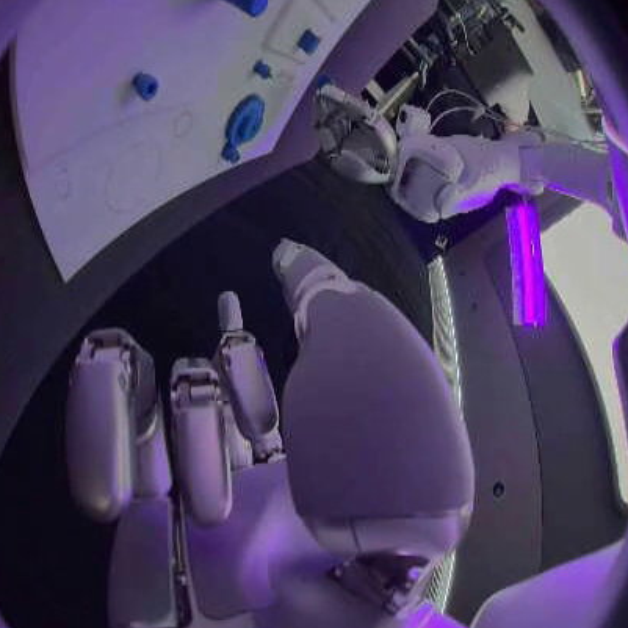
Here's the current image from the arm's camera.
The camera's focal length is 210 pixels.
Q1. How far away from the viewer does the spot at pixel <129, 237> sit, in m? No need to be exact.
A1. 0.20 m from the camera.

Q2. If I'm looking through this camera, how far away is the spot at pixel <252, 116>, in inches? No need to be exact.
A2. 9 in or so.

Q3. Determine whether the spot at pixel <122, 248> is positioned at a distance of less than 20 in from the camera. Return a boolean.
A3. true

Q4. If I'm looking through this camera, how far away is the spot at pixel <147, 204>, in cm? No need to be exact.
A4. 18 cm from the camera.

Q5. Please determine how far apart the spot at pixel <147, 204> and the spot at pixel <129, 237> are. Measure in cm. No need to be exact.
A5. It's about 6 cm.

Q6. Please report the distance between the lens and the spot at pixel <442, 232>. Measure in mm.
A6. It's roughly 2475 mm from the lens.

